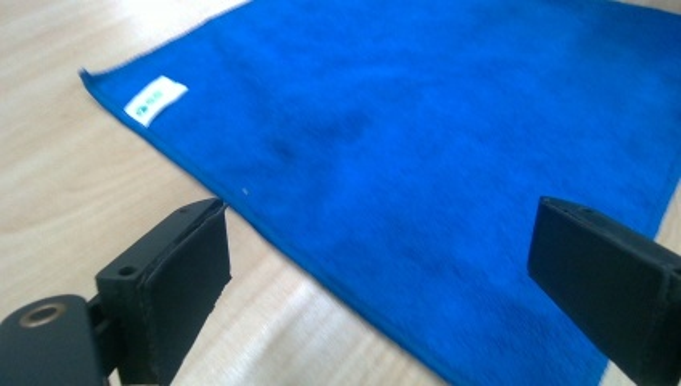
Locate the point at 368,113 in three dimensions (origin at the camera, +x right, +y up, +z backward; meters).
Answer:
(0.016, 0.047, -0.205)

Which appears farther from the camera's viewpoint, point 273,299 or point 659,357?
point 273,299

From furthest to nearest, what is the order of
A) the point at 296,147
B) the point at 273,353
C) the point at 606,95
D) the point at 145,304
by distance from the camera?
the point at 606,95 → the point at 296,147 → the point at 273,353 → the point at 145,304

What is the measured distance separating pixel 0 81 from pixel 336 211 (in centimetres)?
22.8

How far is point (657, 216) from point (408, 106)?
139mm

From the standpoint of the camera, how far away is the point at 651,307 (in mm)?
63

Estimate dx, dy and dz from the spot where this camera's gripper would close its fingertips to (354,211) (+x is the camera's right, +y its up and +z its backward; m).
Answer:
(-0.003, -0.001, -0.056)

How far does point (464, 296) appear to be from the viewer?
149 millimetres

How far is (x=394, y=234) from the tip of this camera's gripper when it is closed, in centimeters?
5.4

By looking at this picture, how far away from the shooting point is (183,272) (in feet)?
0.24

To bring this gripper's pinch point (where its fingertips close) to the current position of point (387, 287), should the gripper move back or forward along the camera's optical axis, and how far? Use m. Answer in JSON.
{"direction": "forward", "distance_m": 0.037}

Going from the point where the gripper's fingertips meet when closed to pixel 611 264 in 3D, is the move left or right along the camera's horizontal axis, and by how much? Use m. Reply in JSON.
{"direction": "right", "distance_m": 0.046}

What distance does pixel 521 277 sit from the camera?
15.5 centimetres

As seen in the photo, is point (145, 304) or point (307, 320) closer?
point (145, 304)

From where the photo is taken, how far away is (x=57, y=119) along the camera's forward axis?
0.20 metres

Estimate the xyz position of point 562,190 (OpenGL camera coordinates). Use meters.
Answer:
(0.116, 0.001, -0.181)

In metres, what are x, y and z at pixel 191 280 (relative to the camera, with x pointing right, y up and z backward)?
(-0.032, -0.019, -0.075)

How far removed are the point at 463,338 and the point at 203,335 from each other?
105mm

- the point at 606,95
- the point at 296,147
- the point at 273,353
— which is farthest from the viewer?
the point at 606,95

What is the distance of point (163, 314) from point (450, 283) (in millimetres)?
120

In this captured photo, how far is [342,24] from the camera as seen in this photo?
254 mm

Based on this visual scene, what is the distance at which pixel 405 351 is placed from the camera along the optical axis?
139mm

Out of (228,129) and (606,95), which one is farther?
(606,95)

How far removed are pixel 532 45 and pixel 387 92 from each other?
0.392 feet

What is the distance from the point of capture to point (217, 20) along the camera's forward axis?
255mm

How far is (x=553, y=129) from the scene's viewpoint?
20.4cm

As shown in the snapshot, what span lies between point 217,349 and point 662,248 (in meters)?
0.14
